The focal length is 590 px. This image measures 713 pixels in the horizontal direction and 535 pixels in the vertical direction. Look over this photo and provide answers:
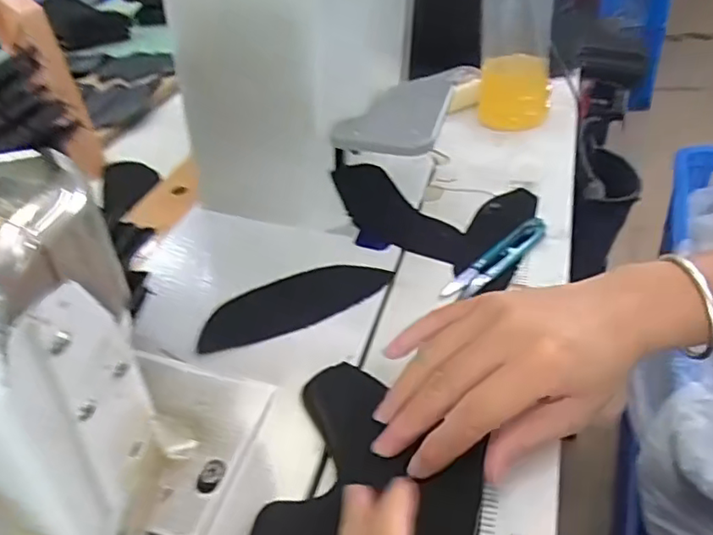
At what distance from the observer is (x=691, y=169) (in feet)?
2.846

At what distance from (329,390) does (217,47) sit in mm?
233

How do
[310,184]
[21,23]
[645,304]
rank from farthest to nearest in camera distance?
[21,23]
[310,184]
[645,304]

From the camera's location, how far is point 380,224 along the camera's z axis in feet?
1.529

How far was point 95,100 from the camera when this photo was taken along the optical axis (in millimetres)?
818

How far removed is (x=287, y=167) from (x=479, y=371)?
22.9 centimetres

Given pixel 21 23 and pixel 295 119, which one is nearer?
pixel 295 119

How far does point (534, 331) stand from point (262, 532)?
0.157m

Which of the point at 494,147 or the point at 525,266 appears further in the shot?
the point at 494,147

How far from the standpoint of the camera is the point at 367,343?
0.367m

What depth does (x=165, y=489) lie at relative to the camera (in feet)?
0.914

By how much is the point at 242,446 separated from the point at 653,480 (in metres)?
0.372

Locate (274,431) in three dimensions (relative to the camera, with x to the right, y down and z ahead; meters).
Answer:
(-0.045, 0.089, 0.322)

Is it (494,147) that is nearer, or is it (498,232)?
(498,232)

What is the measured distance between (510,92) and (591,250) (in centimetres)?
16.7

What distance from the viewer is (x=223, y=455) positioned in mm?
307

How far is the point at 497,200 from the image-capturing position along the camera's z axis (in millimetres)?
492

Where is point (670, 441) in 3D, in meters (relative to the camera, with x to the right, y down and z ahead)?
(0.264, 0.146, 0.496)

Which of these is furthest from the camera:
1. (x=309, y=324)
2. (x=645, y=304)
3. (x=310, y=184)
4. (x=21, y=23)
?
(x=21, y=23)

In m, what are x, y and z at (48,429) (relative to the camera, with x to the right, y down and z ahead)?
(-0.100, 0.053, 0.192)

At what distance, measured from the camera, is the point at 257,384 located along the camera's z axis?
0.345m

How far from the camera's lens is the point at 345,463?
307 millimetres

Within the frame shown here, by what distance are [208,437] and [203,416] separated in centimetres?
1.4
